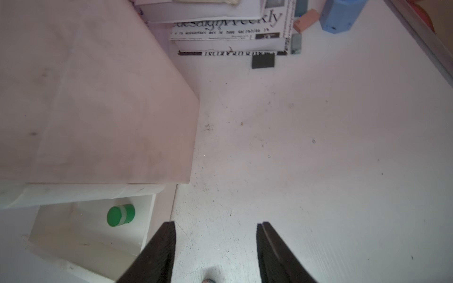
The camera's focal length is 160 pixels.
What's the spacing between the jaw tips and the small green paint jar at pixel (121, 213)? A rough figure will do.
Around 11 in
